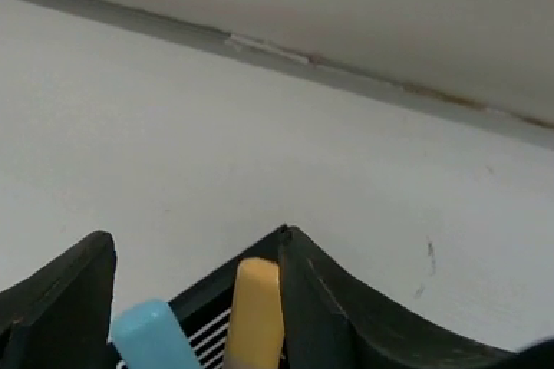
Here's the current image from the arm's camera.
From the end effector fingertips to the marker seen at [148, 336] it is 3.0 inches.
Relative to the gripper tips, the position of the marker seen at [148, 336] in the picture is lower.
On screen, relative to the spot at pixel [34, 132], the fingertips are lower.
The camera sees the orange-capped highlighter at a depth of 8.9 inches.
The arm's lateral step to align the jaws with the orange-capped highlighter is 0.9 inches to the right.
